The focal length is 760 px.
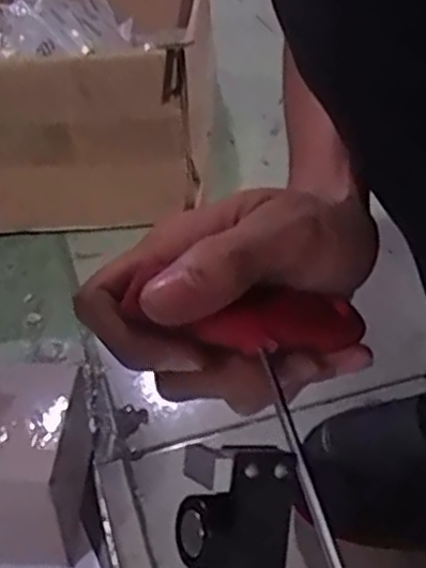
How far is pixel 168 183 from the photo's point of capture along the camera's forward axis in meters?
0.764

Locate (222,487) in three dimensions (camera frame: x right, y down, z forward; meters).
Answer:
(0.002, 0.051, 0.190)

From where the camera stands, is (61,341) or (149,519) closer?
(149,519)

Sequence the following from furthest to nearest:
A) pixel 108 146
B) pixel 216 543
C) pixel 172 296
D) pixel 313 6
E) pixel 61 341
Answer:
pixel 108 146, pixel 61 341, pixel 313 6, pixel 172 296, pixel 216 543

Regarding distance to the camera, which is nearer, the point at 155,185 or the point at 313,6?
the point at 313,6

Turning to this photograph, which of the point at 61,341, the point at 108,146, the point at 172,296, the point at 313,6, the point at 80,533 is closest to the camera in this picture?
the point at 172,296

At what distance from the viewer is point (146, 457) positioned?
58.4 centimetres

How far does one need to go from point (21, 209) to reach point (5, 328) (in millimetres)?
136

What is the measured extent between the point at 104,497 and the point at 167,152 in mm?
350

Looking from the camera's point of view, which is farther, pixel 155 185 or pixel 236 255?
pixel 155 185

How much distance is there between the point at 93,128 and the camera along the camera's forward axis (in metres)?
0.733

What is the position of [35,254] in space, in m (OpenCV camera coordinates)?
(-0.185, -0.031, 0.782)

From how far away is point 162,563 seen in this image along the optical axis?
1.686 feet

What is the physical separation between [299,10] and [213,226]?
0.264ft

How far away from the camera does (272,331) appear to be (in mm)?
268

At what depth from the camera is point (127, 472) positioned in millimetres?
574

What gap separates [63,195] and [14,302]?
123 millimetres

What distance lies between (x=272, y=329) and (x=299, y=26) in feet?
0.351

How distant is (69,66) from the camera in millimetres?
691

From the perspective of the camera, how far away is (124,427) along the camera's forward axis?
60.8cm

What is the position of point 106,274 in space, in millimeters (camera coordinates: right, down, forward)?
(-37, -3, 263)

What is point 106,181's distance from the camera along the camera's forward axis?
769 millimetres

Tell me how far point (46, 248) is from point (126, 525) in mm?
343
